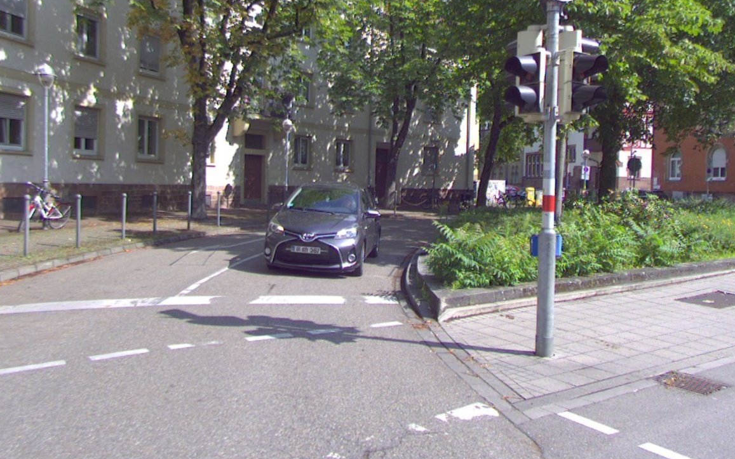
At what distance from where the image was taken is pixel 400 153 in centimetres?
3602

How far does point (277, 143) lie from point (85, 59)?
1086 centimetres

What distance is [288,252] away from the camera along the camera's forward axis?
10277 mm

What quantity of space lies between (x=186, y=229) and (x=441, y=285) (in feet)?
33.5

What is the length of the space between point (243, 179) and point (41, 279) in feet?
62.2

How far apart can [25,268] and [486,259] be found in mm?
7088

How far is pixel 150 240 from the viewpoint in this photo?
563 inches

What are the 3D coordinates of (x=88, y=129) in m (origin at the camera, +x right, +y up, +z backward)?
(-9.13, 3.15, -20.29)

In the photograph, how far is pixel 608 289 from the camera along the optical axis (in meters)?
9.20

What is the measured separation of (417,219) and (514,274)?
16.1 meters

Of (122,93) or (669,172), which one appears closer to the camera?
(122,93)

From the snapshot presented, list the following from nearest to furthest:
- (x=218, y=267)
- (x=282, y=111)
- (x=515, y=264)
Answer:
(x=515, y=264) → (x=218, y=267) → (x=282, y=111)

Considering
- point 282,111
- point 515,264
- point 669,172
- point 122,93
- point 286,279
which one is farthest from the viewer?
point 669,172

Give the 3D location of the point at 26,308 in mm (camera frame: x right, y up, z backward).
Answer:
(-3835, -851, -7049)

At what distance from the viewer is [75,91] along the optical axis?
63.9 feet

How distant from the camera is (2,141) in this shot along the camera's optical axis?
1711 centimetres

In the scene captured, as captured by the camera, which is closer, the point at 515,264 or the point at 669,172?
the point at 515,264

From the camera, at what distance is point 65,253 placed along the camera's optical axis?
11.1 m

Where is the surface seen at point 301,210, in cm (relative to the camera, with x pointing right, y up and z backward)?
(-111, 31, -1060)

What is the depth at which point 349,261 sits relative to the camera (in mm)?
10112

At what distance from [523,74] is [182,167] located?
2055 cm

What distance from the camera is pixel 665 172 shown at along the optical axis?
2043 inches
